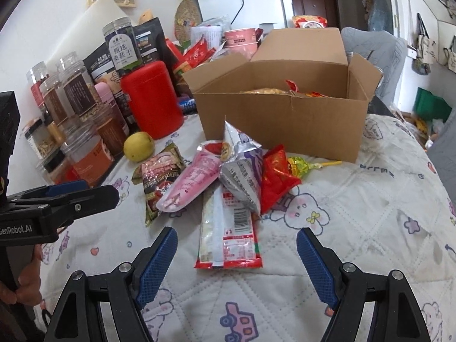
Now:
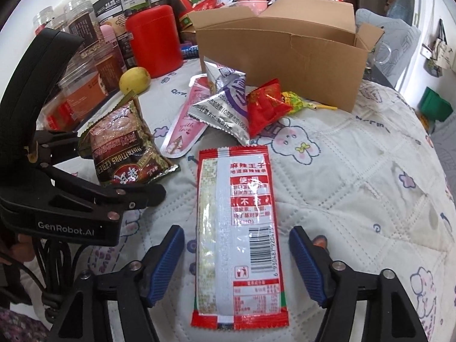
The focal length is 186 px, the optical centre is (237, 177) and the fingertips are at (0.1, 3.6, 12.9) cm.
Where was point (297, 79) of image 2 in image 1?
[300, 138]
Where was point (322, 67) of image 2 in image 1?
[324, 125]
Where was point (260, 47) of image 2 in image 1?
[261, 110]
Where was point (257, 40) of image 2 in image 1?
[256, 104]
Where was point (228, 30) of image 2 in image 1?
[226, 95]
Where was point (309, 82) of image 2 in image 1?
[313, 140]
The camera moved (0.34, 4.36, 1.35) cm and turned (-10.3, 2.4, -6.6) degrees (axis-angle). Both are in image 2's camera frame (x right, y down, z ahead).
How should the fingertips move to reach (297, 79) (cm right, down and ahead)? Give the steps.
Same point in image 1: (300, 138)
Lens distortion: too large to triangulate
Estimated depth ≈ 19.7 cm
Right of the camera ≈ 7.4 cm
Down from the camera ≈ -12.1 cm
Offset = (right, down, depth) - fingertips = (7.4, -12.1, 19.7) - (0.1, 3.6, 12.9) = (7.3, -15.7, 6.8) cm
Between the fingers? no
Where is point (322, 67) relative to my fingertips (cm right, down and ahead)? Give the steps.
Same point in image 1: (324, 125)
Lens distortion: too large to triangulate
Estimated depth ≈ 16.8 cm
Right of the camera ≈ 9.7 cm
Down from the camera ≈ -12.5 cm
Offset = (right, down, depth) - fingertips = (9.7, -12.5, 16.8) - (0.1, 3.6, 12.9) = (9.6, -16.1, 3.9) cm
Between the fingers? no
